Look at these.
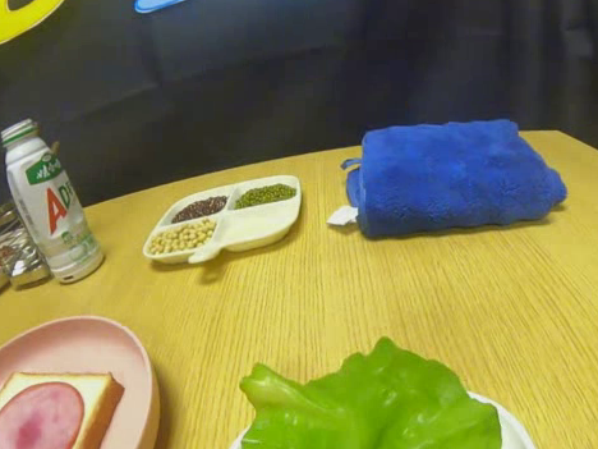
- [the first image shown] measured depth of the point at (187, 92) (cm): 70.1
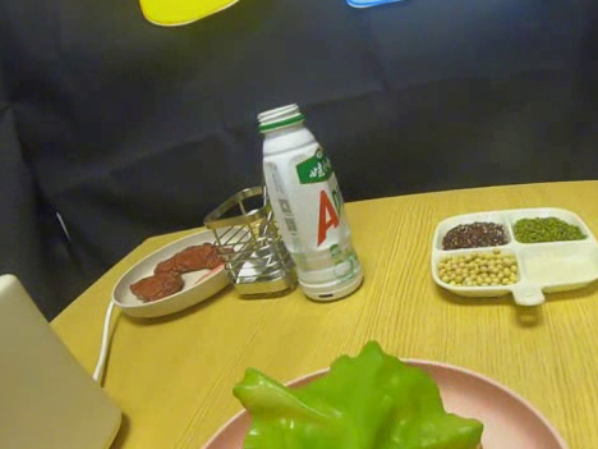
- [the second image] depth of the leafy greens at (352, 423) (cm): 14.2
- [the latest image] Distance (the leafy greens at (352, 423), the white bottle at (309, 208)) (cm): 24.5
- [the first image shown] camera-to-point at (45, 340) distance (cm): 28.3
